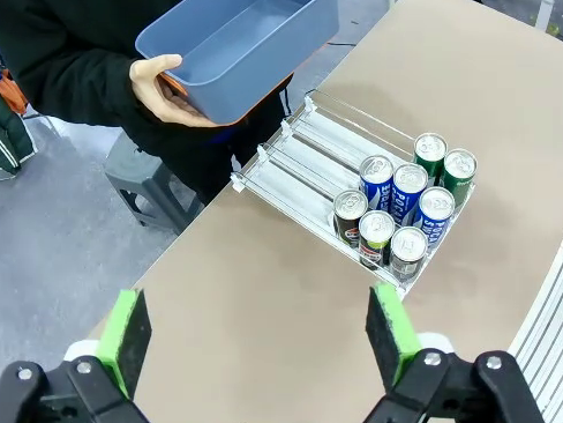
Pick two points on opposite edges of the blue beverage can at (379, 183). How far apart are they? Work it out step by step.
Physical span ≈ 4.5 cm
Edge pixels: (361, 183), (391, 183)
Span in pixels = 391 - 361 = 30 px
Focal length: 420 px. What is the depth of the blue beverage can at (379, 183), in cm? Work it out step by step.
Distance from the camera = focal length · physical span / span in pixels = 420 · 4.5 / 30 = 63.0 cm
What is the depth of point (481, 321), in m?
0.567
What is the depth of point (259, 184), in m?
0.789
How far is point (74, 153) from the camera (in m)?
2.192
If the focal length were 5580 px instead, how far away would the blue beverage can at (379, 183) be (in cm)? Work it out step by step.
Distance from the camera = focal length · physical span / span in pixels = 5580 · 4.5 / 30 = 837.0 cm
